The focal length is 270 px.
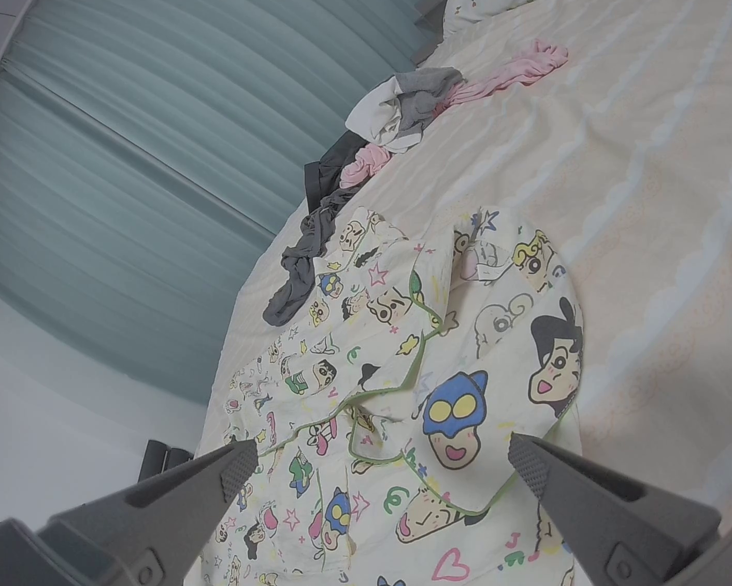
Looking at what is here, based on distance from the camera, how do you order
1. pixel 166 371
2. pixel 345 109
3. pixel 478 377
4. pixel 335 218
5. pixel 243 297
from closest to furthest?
pixel 478 377 → pixel 335 218 → pixel 243 297 → pixel 345 109 → pixel 166 371

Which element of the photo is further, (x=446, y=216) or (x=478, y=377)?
(x=446, y=216)

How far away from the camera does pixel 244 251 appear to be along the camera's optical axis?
5.110 ft

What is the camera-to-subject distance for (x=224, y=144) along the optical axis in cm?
124.6

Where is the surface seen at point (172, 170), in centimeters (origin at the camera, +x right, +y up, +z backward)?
(-106.6, 68.3, -122.4)

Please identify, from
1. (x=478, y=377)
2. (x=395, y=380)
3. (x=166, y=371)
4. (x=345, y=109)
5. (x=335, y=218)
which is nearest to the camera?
(x=478, y=377)

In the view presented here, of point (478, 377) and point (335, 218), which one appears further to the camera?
point (335, 218)

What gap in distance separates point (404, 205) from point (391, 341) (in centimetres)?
21.6

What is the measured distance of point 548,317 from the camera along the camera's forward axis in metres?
0.11

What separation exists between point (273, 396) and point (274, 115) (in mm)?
1438

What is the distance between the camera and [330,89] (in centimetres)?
124.4

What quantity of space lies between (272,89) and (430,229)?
4.757ft

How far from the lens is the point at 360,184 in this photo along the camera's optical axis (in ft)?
1.89

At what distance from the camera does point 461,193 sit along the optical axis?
0.27m

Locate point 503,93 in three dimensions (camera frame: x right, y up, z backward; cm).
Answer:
(19.7, 29.4, -31.2)

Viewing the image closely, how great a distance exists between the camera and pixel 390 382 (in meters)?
0.20

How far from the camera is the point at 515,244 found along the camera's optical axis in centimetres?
18.4

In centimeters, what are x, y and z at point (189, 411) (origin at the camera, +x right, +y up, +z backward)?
(-151.8, -98.6, -191.6)

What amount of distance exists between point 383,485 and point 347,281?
26.8cm

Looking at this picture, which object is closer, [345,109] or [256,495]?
[256,495]

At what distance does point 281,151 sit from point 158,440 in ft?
7.16

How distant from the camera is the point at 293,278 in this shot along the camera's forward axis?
0.50 m

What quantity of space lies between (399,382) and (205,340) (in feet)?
6.60
